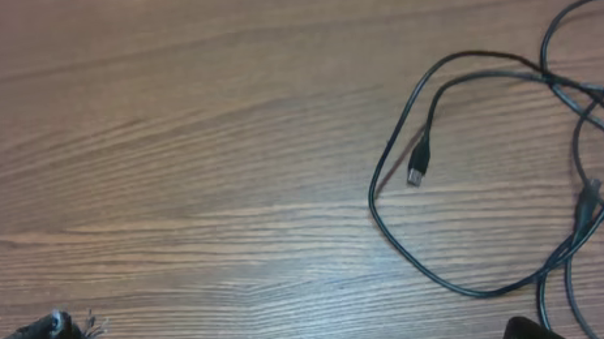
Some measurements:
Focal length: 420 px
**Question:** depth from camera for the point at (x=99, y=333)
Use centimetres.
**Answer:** 38.3

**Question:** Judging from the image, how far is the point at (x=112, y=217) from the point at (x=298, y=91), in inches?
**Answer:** 9.1

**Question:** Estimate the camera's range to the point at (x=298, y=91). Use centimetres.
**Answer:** 45.5

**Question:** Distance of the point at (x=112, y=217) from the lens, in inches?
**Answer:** 16.9

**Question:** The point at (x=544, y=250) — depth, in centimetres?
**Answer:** 35.6

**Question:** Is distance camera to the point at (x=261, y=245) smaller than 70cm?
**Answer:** Yes

